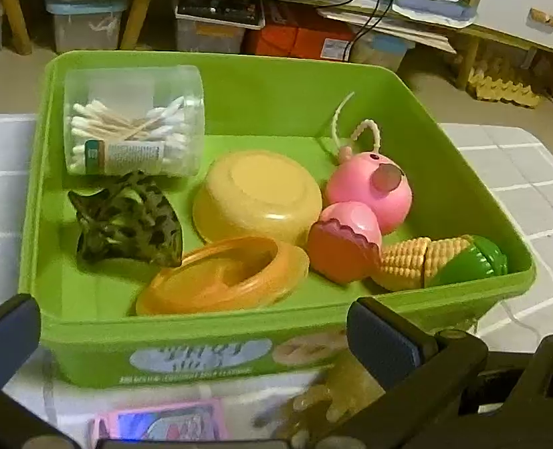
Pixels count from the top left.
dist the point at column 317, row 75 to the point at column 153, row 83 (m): 0.127
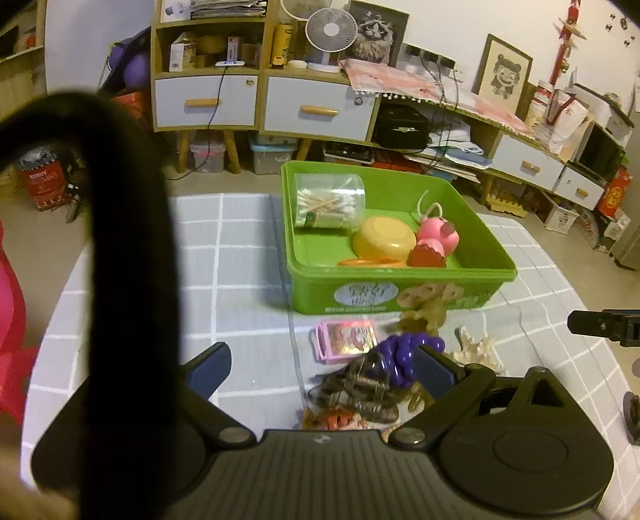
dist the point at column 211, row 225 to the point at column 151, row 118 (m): 0.879
